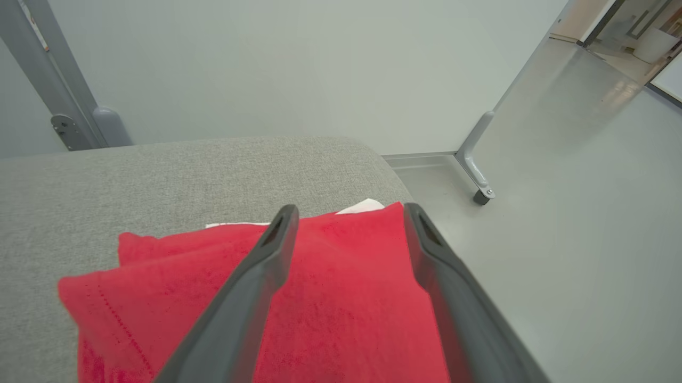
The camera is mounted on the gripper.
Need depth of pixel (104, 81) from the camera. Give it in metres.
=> 0.436 metres, roughly.
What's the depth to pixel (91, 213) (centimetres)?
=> Maybe 20.9 centimetres.
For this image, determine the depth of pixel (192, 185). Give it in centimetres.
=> It's roughly 25.1 centimetres from the lens.
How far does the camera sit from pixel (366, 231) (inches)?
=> It's roughly 8.0 inches from the lens.
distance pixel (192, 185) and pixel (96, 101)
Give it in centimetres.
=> They're about 39.2 centimetres apart.
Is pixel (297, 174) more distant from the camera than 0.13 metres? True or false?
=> True.
